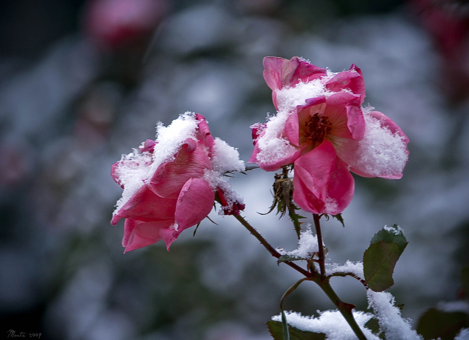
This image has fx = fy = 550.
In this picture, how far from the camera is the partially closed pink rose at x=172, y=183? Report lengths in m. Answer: Looks like 0.235 meters.
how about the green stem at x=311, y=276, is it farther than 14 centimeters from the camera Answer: yes
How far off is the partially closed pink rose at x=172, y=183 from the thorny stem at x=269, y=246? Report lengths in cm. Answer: Straight line: 5.0 centimeters.
